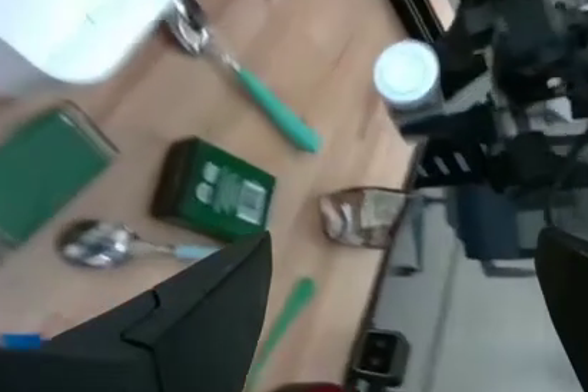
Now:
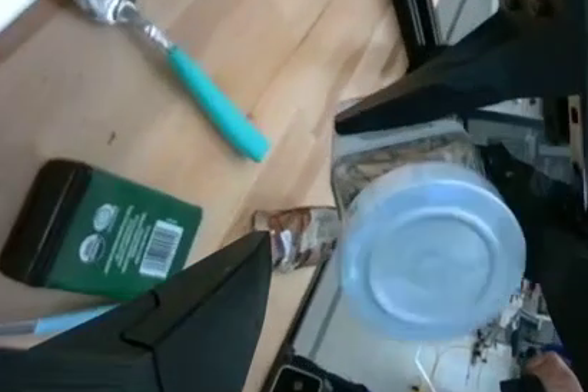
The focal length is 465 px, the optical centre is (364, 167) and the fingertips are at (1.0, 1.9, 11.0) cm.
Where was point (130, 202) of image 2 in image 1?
[226, 164]
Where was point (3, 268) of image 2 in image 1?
[153, 211]
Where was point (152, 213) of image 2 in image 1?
[241, 175]
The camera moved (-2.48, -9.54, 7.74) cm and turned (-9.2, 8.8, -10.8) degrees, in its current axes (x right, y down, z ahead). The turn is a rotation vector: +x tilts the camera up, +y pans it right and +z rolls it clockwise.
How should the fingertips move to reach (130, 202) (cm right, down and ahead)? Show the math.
In image 1: (226, 164)
Lens distortion: small
With the camera's turn undone = (226, 164) rotated by (9.2, -8.8, 10.8) degrees = (151, 51)
Disparity in y = 51 - 202 = -151 px
Pixels from centre = 51 - 167 = -116 px
Depth = (focal length × move down - pixels from centre × move ahead) / disparity = (465 × (-9.54) - (-116) × 7.74) / (-151) = (-4436.1 - (-897.84)) / (-151) = -3538.26 / (-151) = 23.4 cm
Right of the camera = (x - centre x) × depth / focal length = (130 - 364) × 23.4 / 465 = -11.8 cm
Down from the camera = (y - centre y) × depth / focal length = (202 - 167) × 23.4 / 465 = 1.8 cm
Offset = (right, down, depth) - fingertips = (-11.8, 1.8, 23.4) - (1.0, 1.9, 11.0) = (-12.8, -0.1, 12.4) cm
Between the fingers? no
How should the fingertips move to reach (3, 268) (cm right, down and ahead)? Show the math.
In image 1: (153, 211)
Lens distortion: small
With the camera's turn undone = (153, 211) rotated by (9.2, -8.8, 10.8) degrees = (61, 86)
Disparity in y = 86 - 268 = -182 px
Pixels from centre = 86 - 167 = -81 px
Depth = (focal length × move down - pixels from centre × move ahead) / disparity = (465 × (-9.54) - (-81) × 7.74) / (-182) = (-4436.1 - (-626.94)) / (-182) = -3809.16 / (-182) = 20.9 cm
Right of the camera ≈ -16.5 cm
Down from the camera ≈ 4.6 cm
Offset = (right, down, depth) - fingertips = (-16.5, 4.6, 20.9) - (1.0, 1.9, 11.0) = (-17.5, 2.7, 9.9) cm
Between the fingers? no
